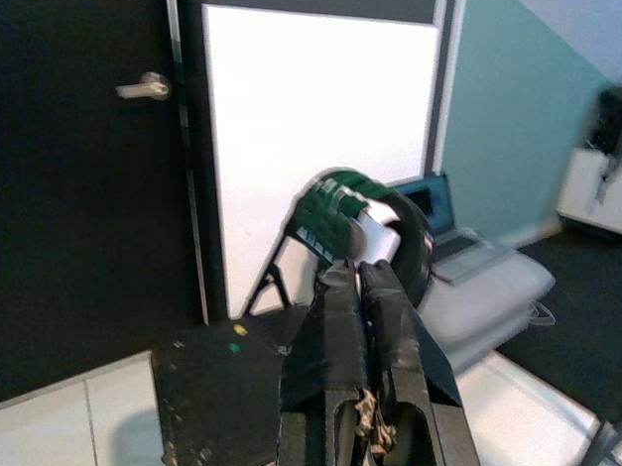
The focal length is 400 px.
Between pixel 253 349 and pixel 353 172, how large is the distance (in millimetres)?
399

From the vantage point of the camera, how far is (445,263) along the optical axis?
1.061 metres

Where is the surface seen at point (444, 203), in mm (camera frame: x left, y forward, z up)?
(-400, 1194, 88)

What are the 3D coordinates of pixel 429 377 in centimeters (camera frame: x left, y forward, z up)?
(-1.9, 6.5, -2.3)

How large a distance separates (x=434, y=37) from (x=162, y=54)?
76.7 cm

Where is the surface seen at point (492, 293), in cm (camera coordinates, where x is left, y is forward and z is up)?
(-44.9, 98.9, -15.1)

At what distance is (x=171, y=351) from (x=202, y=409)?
16.1cm

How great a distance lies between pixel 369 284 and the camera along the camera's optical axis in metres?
0.090

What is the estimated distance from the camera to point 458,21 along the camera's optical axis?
124.1cm

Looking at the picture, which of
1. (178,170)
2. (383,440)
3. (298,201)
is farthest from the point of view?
(178,170)

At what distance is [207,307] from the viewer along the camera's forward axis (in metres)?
1.224

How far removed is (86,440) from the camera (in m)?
0.972

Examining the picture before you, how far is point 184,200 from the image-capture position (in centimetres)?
106.5

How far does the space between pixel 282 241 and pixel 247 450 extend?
0.391 metres

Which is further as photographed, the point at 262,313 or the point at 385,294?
the point at 262,313

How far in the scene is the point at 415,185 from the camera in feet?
3.699

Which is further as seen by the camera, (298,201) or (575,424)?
(575,424)

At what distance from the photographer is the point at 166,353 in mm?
774

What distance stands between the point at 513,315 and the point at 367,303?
1.089m

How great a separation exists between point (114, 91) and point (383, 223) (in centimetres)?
67.9

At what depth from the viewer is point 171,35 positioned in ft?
2.910

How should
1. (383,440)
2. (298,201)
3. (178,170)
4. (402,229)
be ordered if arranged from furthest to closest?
(178,170) > (298,201) > (402,229) > (383,440)
